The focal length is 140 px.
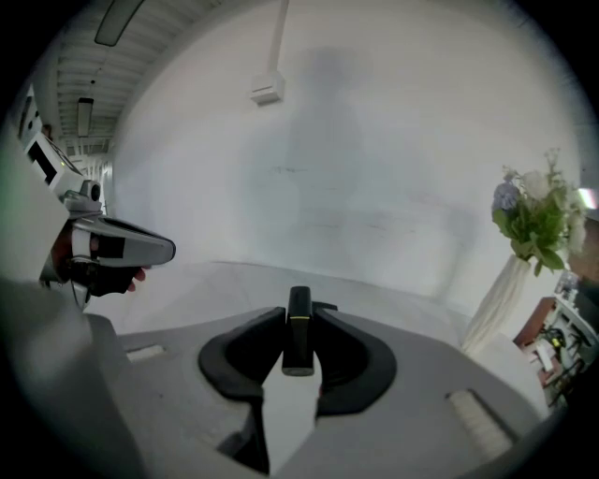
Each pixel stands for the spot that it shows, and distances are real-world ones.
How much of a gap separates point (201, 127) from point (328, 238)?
0.65 meters

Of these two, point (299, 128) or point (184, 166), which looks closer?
point (299, 128)

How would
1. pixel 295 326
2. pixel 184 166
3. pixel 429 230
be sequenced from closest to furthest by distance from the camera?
pixel 295 326 < pixel 429 230 < pixel 184 166

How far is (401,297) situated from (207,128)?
88.4 centimetres

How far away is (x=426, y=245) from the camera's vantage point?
319 millimetres

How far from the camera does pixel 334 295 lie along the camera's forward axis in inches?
13.86

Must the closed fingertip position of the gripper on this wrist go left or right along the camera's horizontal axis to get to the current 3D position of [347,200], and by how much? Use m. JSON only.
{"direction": "right", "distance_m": 0.128}

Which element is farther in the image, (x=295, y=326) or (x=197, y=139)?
(x=197, y=139)

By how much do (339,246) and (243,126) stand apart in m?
0.49

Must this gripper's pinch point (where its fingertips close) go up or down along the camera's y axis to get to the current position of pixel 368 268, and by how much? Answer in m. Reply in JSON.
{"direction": "down", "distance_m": 0.035}

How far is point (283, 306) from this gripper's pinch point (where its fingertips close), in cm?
23.0

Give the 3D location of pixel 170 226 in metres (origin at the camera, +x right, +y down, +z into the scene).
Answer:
(-0.739, -0.063, 0.629)

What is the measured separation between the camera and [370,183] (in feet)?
1.07

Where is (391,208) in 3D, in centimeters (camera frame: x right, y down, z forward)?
(23.3, -7.7, 32.6)

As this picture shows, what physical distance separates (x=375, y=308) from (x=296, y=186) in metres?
0.38

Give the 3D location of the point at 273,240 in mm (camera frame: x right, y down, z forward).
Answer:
(-89, 10, 449)

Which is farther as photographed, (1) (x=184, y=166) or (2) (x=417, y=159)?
(1) (x=184, y=166)

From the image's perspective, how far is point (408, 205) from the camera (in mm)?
310

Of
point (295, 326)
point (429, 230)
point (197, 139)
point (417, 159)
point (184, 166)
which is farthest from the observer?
point (184, 166)

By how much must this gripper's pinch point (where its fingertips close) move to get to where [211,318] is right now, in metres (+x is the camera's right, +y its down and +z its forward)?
(-0.187, 0.120, 0.142)

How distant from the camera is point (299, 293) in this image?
4.65 inches

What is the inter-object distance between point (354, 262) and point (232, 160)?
50.9 centimetres

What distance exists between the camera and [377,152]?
0.975ft

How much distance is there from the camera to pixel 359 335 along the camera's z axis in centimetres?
6.0

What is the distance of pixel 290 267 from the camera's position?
1.504ft

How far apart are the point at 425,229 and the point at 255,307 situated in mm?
479

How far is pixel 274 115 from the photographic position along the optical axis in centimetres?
33.6
